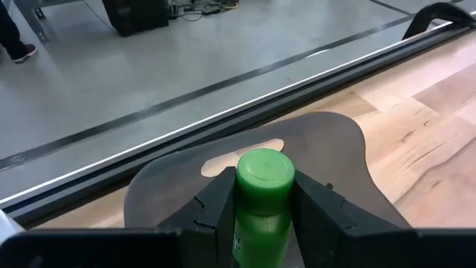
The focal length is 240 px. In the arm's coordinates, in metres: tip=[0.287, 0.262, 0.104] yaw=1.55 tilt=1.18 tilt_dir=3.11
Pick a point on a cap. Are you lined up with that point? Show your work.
Cap: at (265, 173)
Spot straight below the gripper: (262, 178)
Gap right in the picture ≈ -0.001 m
Gap up in the picture ≈ -0.009 m, after correcting for the viewing angle (in raw pixels, the point is above the landing spot)
Picture right, in the arm's axes = (cos(yaw), sin(yaw)) = (cos(1.55), sin(1.55)) = (0.021, 1.000)
Picture up, in the arm's axes = (-sin(yaw), cos(yaw)) = (-1.000, 0.021)
Move = gap right · picture right + gap up · picture up = -0.001 · (0.021, 1.000) + (-0.009) · (-1.000, 0.021) = (0.009, -0.001) m
New position = tip + move = (0.287, 0.262) + (0.009, -0.001) = (0.296, 0.261) m
Distance to move = √(0.009² + (-0.001)²) = 0.009 m
Lined up (within 0.02 m)? 0.009 < 0.02, so yes
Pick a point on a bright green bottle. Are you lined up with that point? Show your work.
Bright green bottle: at (263, 222)
Spot straight below the gripper: (262, 178)
Gap right in the picture ≈ -0.001 m
Gap up in the picture ≈ -0.021 m
Picture right, in the arm's axes = (cos(yaw), sin(yaw)) = (cos(1.55), sin(1.55)) = (0.021, 1.000)
Picture up, in the arm's axes = (-sin(yaw), cos(yaw)) = (-1.000, 0.021)
Move = gap right · picture right + gap up · picture up = -0.001 · (0.021, 1.000) + (-0.021) · (-1.000, 0.021) = (0.021, -0.001) m
New position = tip + move = (0.287, 0.262) + (0.021, -0.001) = (0.308, 0.261) m
Distance to move = √(0.021² + (-0.001)²) = 0.021 m
Lined up (within 0.02 m)? 0.021 ≥ 0.02, so no
